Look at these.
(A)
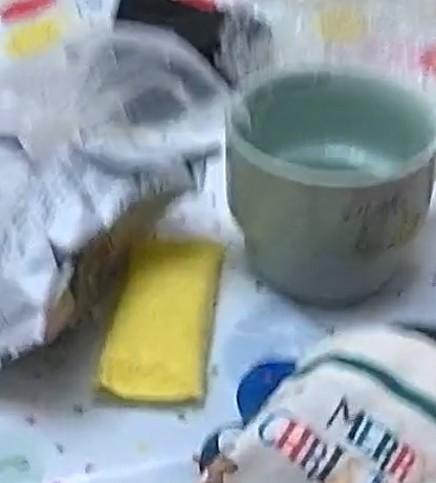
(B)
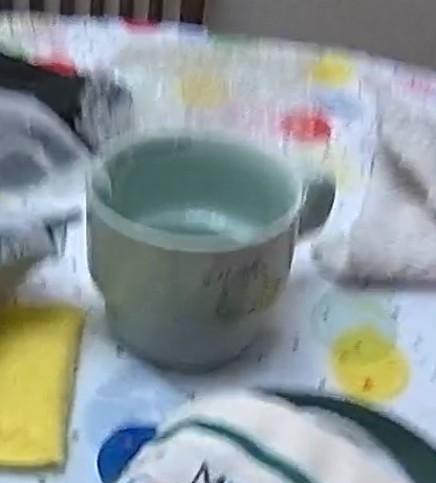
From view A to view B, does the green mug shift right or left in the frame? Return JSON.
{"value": "left"}
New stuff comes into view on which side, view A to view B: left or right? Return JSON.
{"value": "right"}
